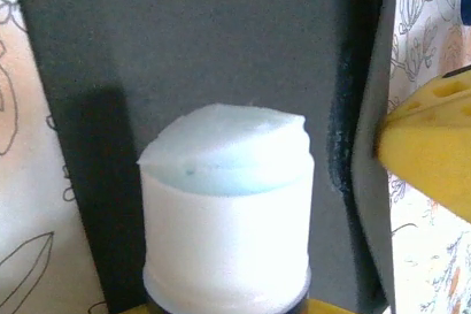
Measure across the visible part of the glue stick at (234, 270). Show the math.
Real size ≈ 2.3 cm
Edges: (144, 270), (308, 270)
Size in the image = 308 - 144 = 164 px
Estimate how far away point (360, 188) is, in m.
0.15
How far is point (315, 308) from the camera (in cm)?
8.4
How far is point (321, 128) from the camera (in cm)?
13.1
